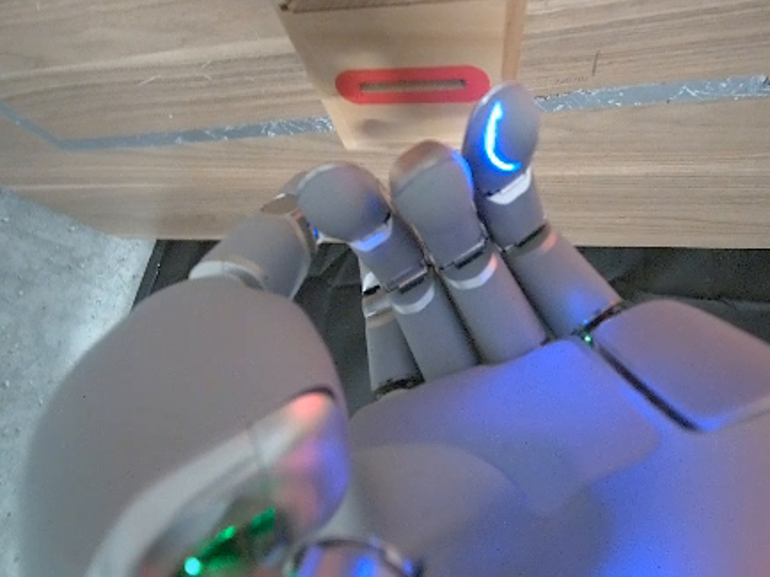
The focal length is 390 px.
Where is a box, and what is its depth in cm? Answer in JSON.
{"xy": [400, 6], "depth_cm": 13.9}
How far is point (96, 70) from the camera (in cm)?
31.0
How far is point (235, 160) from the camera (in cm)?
41.3
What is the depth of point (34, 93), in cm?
34.3
